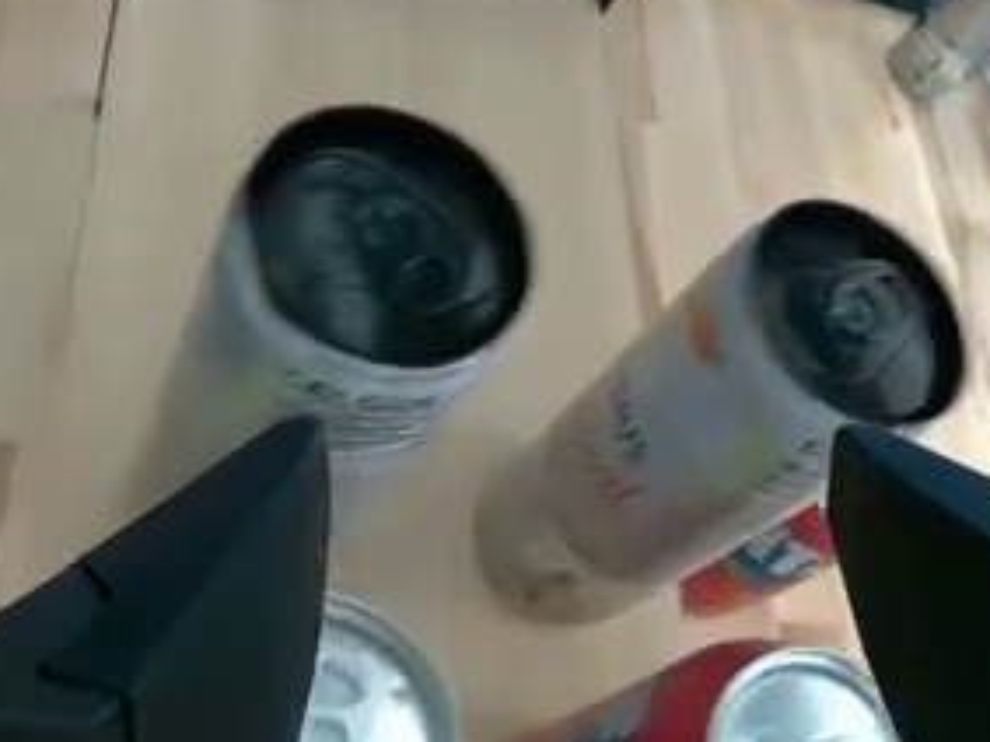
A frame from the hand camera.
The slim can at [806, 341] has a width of 51 millimeters.
